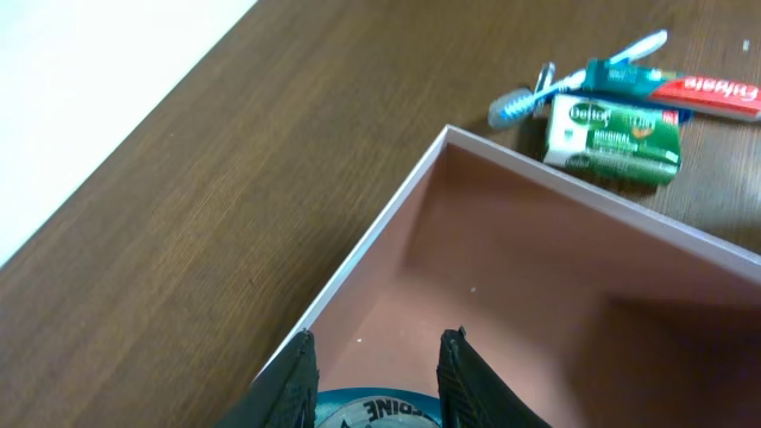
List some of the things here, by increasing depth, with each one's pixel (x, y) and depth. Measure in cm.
- open cardboard box: [598, 308]; 24.3 cm
- green soap box: [609, 139]; 27.1 cm
- red toothpaste tube: [725, 98]; 29.2 cm
- blue toothbrush: [515, 106]; 30.6 cm

